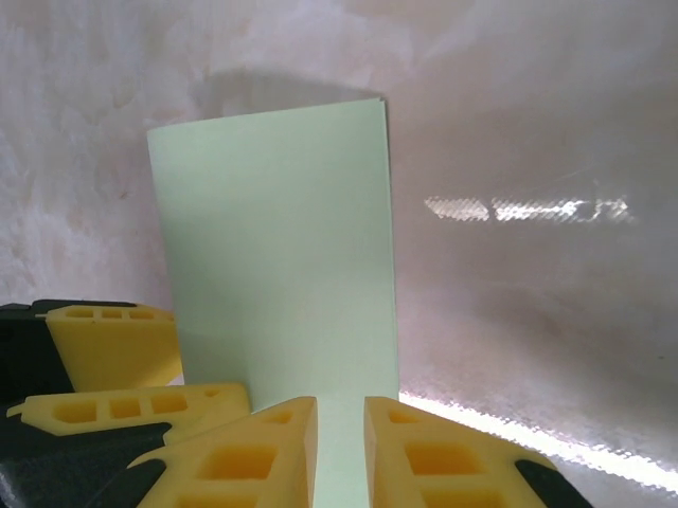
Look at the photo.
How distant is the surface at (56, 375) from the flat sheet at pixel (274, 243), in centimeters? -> 9.5 cm
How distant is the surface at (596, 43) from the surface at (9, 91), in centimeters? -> 35.0 cm
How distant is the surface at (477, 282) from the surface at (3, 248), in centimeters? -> 40.6 cm
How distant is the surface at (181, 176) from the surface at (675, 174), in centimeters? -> 13.2 cm
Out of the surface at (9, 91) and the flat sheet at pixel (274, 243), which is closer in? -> the flat sheet at pixel (274, 243)
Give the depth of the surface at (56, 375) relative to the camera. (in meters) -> 0.148 m
